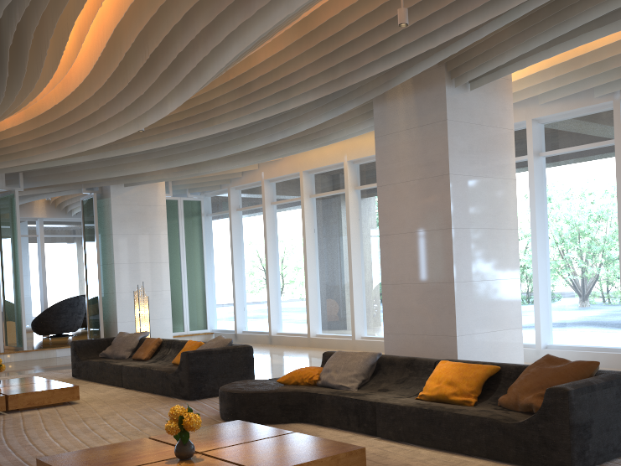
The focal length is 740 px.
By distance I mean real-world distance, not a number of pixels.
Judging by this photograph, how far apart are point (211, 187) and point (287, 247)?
286 centimetres

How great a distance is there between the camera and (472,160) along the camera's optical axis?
879 cm

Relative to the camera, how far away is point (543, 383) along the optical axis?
5278 millimetres

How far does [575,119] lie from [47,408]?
7.75m

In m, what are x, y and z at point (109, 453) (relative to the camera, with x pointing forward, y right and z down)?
(5.16, -1.38, 1.52)

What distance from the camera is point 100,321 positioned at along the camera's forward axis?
53.0ft

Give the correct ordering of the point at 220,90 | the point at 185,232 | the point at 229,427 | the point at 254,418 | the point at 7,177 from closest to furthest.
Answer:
the point at 229,427 < the point at 254,418 < the point at 220,90 < the point at 7,177 < the point at 185,232

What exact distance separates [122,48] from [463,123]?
3.88 metres

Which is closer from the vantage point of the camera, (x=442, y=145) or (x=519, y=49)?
(x=519, y=49)

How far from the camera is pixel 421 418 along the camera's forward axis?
5619 mm

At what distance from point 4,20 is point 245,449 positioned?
18.4 feet

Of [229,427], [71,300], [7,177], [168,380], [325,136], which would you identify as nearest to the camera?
[229,427]

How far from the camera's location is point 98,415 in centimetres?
806

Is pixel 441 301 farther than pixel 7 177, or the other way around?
pixel 7 177

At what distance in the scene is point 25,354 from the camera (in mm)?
15191

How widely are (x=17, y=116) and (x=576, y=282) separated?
8.71 m

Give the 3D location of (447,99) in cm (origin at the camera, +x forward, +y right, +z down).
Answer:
(860, 159, -154)

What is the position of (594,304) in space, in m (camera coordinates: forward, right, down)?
(9.90, 3.90, 0.98)

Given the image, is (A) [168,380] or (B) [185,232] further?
(B) [185,232]

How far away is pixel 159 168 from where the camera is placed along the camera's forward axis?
14.1 m

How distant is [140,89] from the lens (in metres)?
9.29

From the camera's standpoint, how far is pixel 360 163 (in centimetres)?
1384

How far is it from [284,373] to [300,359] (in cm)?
184
